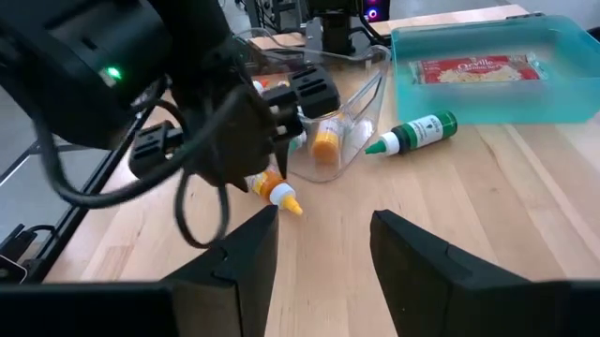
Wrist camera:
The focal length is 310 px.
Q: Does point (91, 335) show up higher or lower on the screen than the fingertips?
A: Lower.
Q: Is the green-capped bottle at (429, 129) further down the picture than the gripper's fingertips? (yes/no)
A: No.
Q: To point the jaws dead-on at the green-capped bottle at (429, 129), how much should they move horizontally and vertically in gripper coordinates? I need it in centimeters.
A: Right by 15.0 centimeters / down by 3.2 centimeters.
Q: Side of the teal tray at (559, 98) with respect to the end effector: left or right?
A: Right.
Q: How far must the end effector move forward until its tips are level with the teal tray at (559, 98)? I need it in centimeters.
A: 27.4 centimeters.
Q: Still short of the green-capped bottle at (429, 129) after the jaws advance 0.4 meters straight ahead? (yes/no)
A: No.
